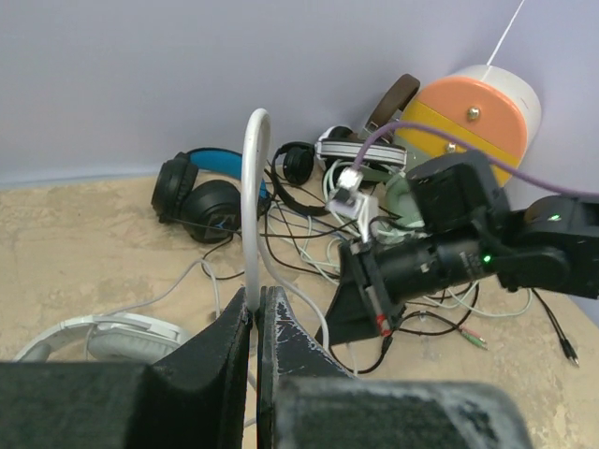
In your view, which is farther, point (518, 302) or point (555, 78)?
point (555, 78)

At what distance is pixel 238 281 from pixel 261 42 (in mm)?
387

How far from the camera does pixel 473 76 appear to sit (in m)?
0.714

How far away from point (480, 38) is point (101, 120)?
0.751m

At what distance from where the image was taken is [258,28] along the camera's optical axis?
63.7 cm

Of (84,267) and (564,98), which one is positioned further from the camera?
(564,98)

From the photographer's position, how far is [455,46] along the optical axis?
32.40 inches

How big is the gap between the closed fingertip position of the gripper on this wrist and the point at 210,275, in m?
0.471

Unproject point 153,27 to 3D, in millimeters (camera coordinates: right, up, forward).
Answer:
(-211, 285, 574)

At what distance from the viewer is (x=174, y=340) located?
0.426 meters

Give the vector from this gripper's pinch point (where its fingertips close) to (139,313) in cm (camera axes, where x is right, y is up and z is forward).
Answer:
(-20.2, -9.4, 38.3)

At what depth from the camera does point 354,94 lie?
80.8 cm

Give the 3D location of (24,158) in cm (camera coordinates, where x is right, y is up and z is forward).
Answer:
(-44.5, 10.7, 63.0)

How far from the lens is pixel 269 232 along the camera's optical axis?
0.689 metres

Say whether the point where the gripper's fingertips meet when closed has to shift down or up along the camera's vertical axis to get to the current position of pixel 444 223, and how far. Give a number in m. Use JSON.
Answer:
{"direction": "up", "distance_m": 0.028}

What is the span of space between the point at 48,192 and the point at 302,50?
486 millimetres

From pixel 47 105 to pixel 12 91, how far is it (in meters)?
0.045

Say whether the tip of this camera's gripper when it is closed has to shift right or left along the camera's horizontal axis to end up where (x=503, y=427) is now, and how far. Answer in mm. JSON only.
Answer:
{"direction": "right", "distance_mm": 29}

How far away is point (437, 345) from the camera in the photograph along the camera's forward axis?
0.608m

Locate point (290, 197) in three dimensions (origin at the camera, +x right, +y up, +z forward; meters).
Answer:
(-0.017, 0.047, 0.718)

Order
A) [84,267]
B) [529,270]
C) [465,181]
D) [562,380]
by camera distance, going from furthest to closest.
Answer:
[562,380]
[84,267]
[465,181]
[529,270]

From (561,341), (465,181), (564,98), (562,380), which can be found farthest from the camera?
(564,98)

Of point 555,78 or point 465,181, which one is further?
point 555,78

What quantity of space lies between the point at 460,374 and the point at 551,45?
0.636 m

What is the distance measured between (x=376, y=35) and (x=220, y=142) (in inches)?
13.59

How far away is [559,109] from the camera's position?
2.544ft

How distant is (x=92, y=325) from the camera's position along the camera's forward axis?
43.0 centimetres
